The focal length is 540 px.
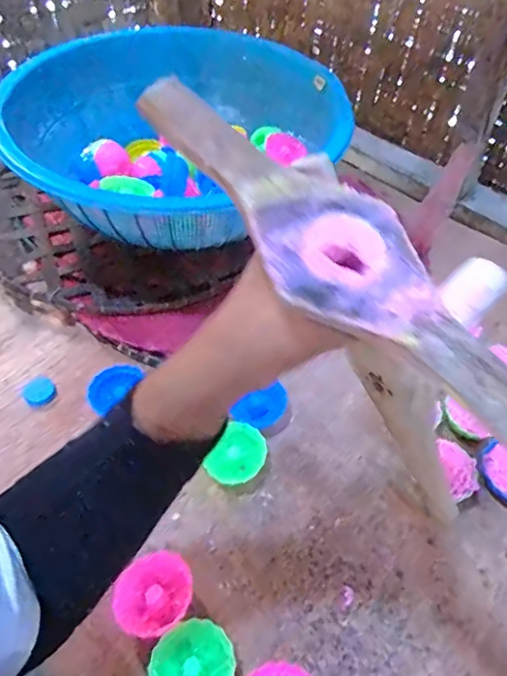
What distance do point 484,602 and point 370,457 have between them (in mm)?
154

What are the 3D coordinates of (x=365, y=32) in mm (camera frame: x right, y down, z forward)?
(196, -538, 882)

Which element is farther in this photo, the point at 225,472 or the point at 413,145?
the point at 413,145

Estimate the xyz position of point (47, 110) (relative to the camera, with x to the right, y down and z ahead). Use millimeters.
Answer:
(-276, -307, 702)

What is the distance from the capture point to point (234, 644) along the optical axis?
458 mm

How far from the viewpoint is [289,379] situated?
60.7cm

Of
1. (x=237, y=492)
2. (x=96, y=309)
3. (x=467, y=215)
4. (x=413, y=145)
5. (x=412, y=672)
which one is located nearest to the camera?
(x=412, y=672)

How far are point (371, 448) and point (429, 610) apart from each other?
5.93 inches

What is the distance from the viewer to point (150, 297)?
647mm

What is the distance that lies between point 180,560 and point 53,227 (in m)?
0.451

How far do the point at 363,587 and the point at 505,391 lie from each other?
0.333 m

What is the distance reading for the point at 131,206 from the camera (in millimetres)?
522

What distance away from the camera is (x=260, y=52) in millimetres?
738

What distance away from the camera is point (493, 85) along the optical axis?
2.381 ft

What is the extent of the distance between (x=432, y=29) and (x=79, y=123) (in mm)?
585

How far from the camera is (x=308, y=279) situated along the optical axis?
236 millimetres

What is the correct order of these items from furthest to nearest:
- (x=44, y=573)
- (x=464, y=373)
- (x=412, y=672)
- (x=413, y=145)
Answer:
(x=413, y=145)
(x=412, y=672)
(x=44, y=573)
(x=464, y=373)

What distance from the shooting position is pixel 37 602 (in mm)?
336

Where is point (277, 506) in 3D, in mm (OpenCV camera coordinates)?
(23, 156, 528)

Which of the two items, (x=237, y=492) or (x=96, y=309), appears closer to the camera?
(x=237, y=492)

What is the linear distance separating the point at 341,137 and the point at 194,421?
44.4 cm

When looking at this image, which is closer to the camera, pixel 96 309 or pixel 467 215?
pixel 96 309

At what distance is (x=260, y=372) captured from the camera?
0.281m
